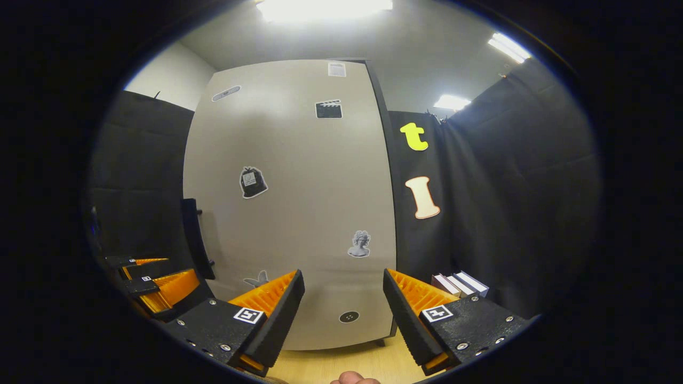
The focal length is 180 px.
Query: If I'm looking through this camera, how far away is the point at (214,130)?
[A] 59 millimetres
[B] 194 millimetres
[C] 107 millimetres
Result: [B]
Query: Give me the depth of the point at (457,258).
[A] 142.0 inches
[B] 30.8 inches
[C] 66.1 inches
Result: [B]
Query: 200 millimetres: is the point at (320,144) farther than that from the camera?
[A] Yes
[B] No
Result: [A]
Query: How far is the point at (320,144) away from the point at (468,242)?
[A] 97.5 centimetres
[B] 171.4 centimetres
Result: [A]
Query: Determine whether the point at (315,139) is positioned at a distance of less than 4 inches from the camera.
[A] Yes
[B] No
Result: [B]
